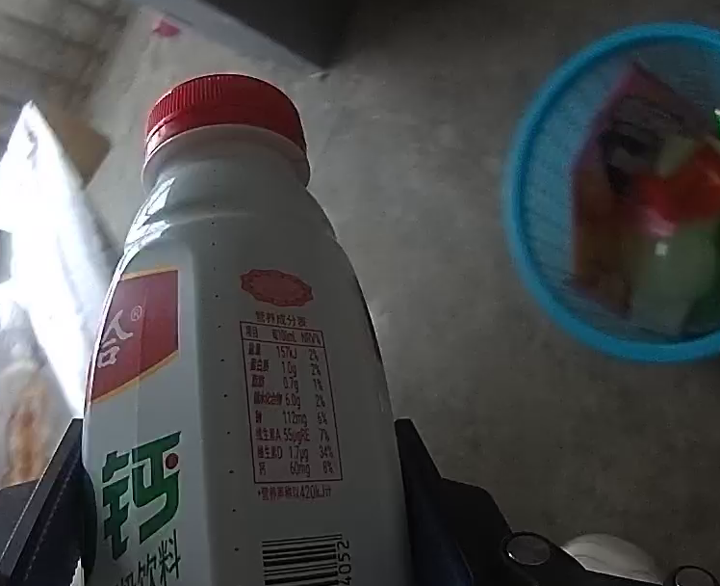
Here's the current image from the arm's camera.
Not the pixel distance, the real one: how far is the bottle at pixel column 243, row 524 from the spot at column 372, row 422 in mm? 29
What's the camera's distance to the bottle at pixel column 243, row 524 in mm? 79
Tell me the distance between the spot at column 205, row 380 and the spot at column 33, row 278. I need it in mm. 386
